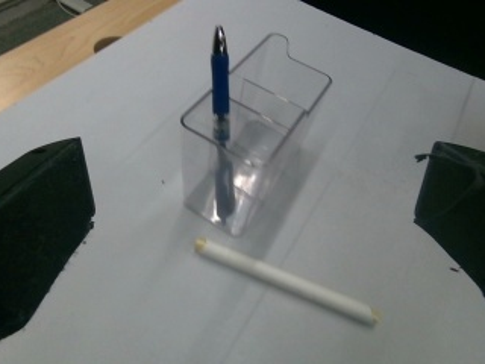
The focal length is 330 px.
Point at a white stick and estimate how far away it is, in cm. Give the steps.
Position in the image: (252, 267)
Edges: (196, 243), (378, 319)
Size in pixels = √((378 − 196)² + (319 − 243)²) = 197 px
Actual size ≈ 14.9 cm
Distance = focal length × actual size ÷ size in pixels = 330 × 14.9 ÷ 197 = 25.0 cm
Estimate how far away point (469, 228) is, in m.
0.071
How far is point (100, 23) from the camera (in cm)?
44.2
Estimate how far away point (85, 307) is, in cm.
23.1
